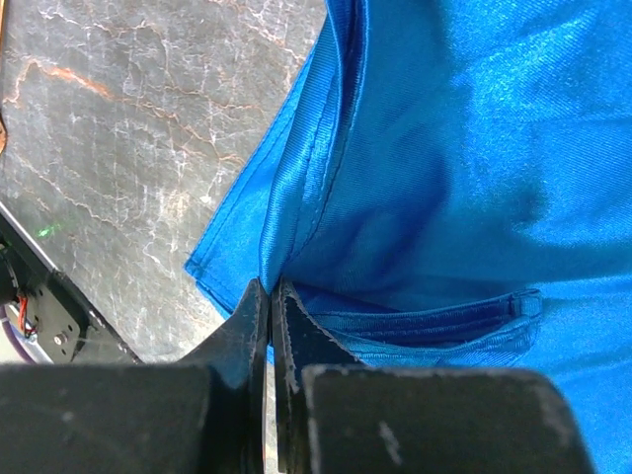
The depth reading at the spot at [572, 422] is 34mm.
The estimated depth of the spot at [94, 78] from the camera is 223mm.
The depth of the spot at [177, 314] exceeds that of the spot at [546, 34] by 137mm.
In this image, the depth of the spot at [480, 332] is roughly 167mm.
